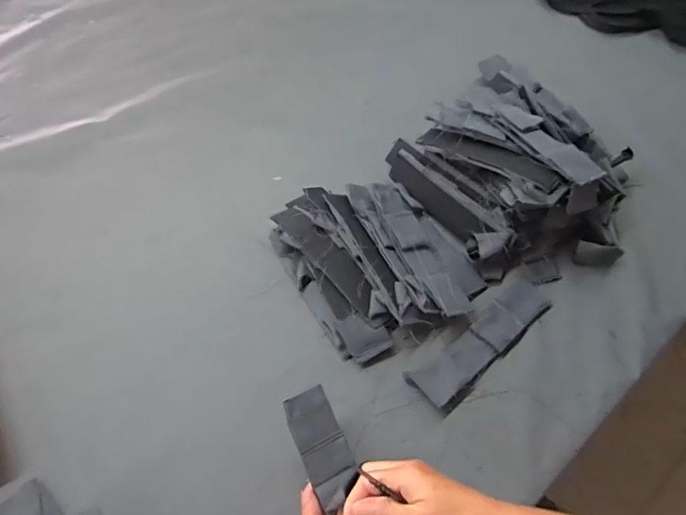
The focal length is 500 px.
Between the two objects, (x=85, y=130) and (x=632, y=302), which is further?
(x=85, y=130)

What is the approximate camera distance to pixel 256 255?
65.7 cm

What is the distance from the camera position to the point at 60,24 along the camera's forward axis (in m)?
0.850

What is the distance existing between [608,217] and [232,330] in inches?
18.92

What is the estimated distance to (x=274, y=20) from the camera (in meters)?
0.947

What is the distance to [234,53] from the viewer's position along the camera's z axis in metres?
0.939

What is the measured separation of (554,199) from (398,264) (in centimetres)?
18.8

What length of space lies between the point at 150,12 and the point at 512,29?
0.655 metres

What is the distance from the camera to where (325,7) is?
94.4 cm

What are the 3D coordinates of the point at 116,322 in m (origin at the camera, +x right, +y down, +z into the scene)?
(-0.280, 0.080, 0.613)

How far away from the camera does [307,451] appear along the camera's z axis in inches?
18.40

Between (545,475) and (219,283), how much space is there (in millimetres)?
442

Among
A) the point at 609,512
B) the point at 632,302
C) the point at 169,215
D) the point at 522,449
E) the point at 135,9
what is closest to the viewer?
the point at 522,449

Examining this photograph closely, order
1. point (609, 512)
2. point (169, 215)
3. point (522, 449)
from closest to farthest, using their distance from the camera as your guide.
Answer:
point (522, 449) → point (169, 215) → point (609, 512)

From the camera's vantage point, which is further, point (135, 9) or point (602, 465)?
point (602, 465)

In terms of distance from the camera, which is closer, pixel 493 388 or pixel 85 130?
pixel 493 388

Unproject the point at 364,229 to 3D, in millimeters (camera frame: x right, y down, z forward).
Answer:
(27, -35, 615)

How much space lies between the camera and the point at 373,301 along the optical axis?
0.574 metres

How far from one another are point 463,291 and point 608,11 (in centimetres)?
62.2

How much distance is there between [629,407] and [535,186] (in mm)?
1058

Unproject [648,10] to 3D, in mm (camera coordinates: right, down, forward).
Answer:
(518, -419, 840)

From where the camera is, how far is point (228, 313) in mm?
624

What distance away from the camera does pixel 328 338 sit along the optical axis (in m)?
0.585
